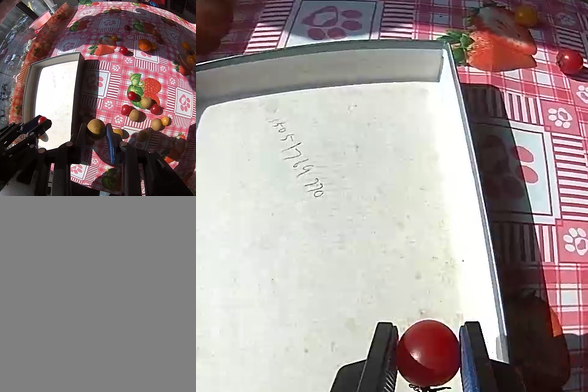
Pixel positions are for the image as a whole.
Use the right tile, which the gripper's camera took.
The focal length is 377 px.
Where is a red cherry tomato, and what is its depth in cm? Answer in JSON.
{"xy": [428, 352], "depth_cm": 10.9}
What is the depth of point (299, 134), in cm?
21.8
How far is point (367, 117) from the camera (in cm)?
22.7
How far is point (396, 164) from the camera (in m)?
0.22
